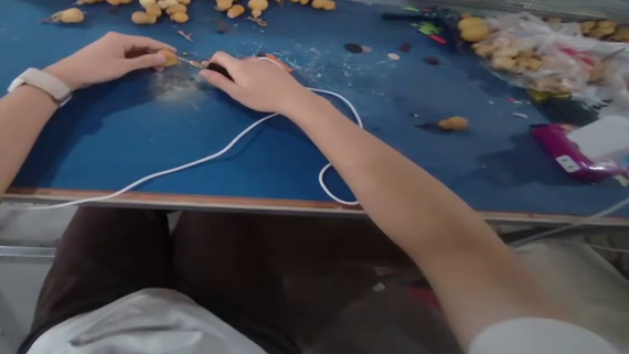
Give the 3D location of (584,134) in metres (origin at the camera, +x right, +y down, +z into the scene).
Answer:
(0.341, -0.085, 0.575)

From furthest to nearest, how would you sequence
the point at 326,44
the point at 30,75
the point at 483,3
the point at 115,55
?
1. the point at 483,3
2. the point at 326,44
3. the point at 115,55
4. the point at 30,75

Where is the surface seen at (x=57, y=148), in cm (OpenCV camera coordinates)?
(-27.5, -3.1, 32.1)

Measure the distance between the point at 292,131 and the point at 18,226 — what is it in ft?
3.526

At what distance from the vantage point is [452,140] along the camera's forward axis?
553 millimetres

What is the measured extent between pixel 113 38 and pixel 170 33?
14.3 centimetres

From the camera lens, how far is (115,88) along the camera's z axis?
37.6cm

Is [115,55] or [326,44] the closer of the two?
[115,55]

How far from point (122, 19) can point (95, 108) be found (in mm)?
241

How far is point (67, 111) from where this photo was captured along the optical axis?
0.340 metres

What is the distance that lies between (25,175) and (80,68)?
17.0 cm

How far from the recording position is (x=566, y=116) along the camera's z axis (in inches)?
26.32

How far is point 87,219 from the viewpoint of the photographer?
1.782 ft

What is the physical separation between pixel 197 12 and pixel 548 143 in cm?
58.9

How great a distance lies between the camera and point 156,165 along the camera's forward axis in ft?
1.160

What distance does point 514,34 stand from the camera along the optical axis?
0.693 m

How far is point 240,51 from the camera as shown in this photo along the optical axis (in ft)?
1.628

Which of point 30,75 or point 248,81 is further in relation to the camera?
point 248,81

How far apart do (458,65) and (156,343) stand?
722 millimetres

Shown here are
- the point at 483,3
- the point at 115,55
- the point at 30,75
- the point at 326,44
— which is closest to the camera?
the point at 30,75

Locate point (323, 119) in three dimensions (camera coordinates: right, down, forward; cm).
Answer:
(1.2, -8.5, 40.3)

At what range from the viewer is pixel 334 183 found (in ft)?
1.402
